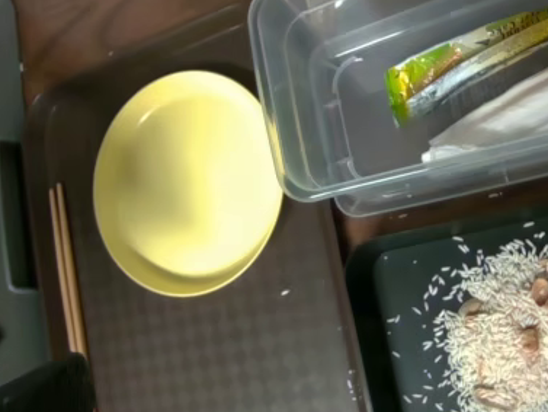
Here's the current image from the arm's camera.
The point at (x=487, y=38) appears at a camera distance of 0.298 m.
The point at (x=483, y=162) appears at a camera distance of 0.264 m.
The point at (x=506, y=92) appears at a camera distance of 0.288 m.
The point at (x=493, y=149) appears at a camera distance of 0.262 m.
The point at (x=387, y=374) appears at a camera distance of 0.329 m.
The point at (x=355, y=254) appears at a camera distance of 0.340 m.
